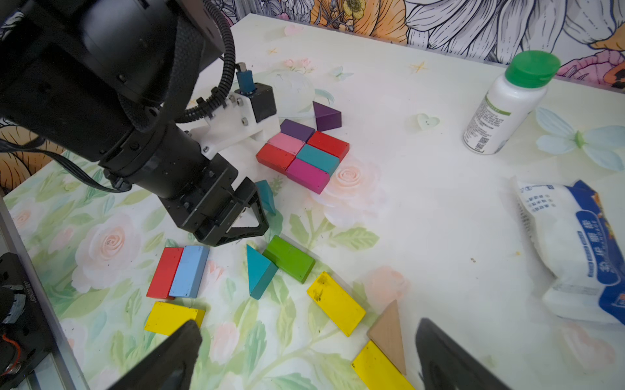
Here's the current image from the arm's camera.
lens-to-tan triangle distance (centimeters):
20.1
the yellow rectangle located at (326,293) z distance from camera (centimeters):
23.6
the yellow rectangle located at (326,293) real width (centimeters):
2.9
